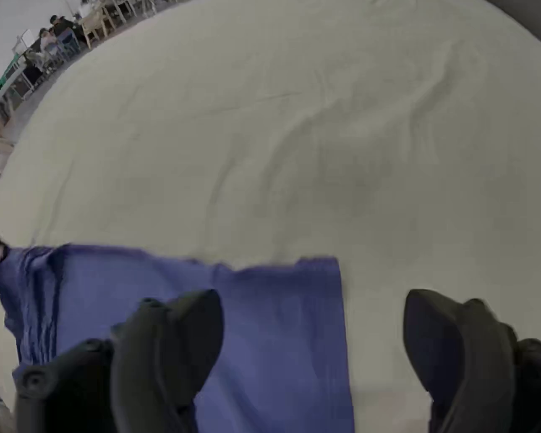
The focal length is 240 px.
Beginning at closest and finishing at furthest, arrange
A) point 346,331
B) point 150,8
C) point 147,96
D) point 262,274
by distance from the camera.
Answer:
1. point 346,331
2. point 262,274
3. point 147,96
4. point 150,8

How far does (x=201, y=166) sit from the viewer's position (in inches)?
9.85

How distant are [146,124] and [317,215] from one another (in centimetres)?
28.9

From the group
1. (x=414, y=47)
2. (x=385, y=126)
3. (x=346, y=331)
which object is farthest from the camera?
(x=414, y=47)

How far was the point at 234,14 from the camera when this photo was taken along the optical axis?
45.5 centimetres

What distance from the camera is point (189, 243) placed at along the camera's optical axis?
216mm

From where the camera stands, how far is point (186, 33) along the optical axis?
0.464 meters

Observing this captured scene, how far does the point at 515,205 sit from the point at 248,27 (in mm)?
546

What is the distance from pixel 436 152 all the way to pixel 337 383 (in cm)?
22.4

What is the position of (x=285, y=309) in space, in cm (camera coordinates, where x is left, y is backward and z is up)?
(-1.0, -17.1, -7.0)

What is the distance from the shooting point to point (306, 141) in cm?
23.1

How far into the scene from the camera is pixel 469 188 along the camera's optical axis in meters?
0.167

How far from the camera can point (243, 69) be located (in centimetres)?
31.4

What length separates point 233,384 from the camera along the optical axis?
15.7cm

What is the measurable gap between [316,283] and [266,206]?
80 millimetres

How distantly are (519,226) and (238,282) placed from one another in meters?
0.261

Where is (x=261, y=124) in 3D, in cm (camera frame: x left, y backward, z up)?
(1.2, -25.5, 10.3)

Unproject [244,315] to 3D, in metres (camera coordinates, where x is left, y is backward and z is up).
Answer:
(0.022, -0.175, -0.076)

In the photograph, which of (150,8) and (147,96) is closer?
(147,96)

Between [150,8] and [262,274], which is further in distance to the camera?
[150,8]

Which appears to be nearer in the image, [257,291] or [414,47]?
[257,291]

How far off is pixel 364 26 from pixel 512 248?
0.421 metres

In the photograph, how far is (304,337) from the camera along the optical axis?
0.161 meters
